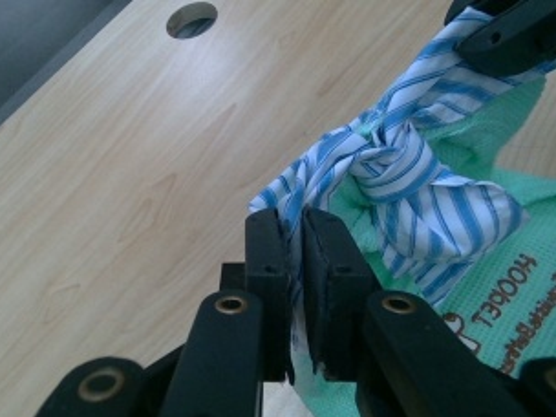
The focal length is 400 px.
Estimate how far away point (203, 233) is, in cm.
25.8
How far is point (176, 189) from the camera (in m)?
0.278
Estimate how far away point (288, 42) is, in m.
0.318
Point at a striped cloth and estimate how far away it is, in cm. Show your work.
Location: (443, 214)
Opposite edges: (372, 108), (495, 244)
Size in pixels = √((495 - 372)² + (244 - 108)²) = 183 px
True size ≈ 5.2 cm
Distance from the camera = focal length · true size / size in pixels = 400 · 5.2 / 183 = 11.4 cm
